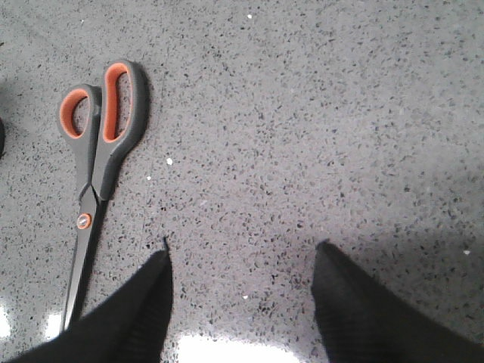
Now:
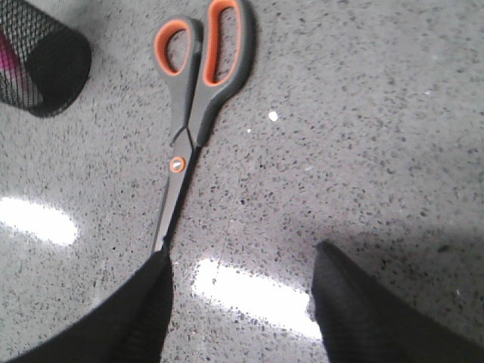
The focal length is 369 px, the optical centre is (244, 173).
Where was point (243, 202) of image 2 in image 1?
[148, 246]
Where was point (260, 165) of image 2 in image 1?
[161, 208]
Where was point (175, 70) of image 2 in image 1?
[79, 133]
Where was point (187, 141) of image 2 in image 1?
[92, 197]
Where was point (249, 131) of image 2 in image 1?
[149, 178]
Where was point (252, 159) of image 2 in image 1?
[154, 203]
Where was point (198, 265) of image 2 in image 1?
hidden
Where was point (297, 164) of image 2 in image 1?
[193, 201]
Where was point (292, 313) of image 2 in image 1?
[200, 347]
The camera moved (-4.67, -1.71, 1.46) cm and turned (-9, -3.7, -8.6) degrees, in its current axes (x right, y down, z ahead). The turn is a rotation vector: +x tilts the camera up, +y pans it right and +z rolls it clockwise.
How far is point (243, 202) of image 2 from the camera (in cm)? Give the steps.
Same point in image 1: (148, 246)
Lens distortion: small
With the camera's turn undone = (148, 246) rotated by (9, 3.7, 8.6) degrees = (169, 174)
Disparity in x = 169 - 243 = -74 px
Pixels from centre = 169 - 244 = -75 px
Depth = (focal length * move right - pixels from centre * move ahead) / disparity = (369 * (-4.67) - (-75) * 1.46) / (-74) = (-1723.23 - (-109.5)) / (-74) = -1613.73 / (-74) = 21.8 cm
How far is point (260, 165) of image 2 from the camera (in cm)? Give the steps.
Same point in image 1: (161, 208)
Lens distortion: small
With the camera's turn undone = (161, 208) rotated by (9, 3.7, 8.6) degrees = (186, 139)
Disparity in x = 186 - 260 = -74 px
Pixels from centre = 186 - 244 = -58 px
Depth = (focal length * move right - pixels from centre * move ahead) / disparity = (369 * (-4.67) - (-58) * 1.46) / (-74) = (-1723.23 - (-84.68)) / (-74) = -1638.55 / (-74) = 22.1 cm
